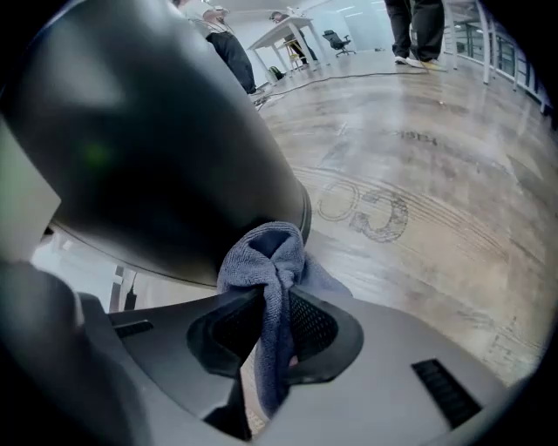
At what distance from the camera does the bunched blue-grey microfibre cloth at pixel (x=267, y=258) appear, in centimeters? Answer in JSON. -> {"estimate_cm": 10.3}
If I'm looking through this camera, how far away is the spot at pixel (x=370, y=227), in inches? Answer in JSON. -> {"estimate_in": 4.9}
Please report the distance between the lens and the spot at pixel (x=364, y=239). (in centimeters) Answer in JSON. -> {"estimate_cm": 12.4}
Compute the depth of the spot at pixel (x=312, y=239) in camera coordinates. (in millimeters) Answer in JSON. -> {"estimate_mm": 154}
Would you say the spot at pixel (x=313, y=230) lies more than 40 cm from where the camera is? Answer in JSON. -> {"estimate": false}
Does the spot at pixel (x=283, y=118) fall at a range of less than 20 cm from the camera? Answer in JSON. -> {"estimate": false}
